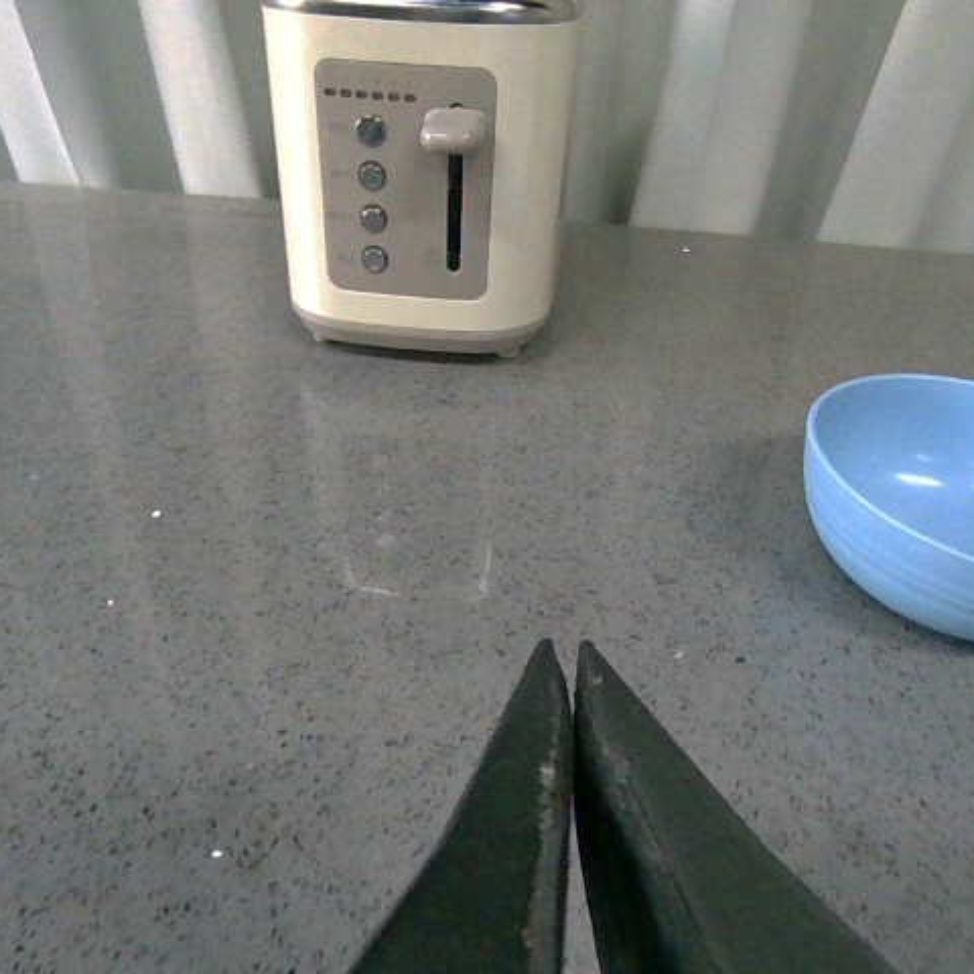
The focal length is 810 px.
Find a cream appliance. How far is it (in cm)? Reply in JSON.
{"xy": [419, 110], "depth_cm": 36.9}
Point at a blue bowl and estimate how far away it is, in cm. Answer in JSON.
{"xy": [968, 498], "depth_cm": 33.7}
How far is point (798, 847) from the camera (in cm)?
22.5
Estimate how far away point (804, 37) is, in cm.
58.1
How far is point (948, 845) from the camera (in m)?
0.226
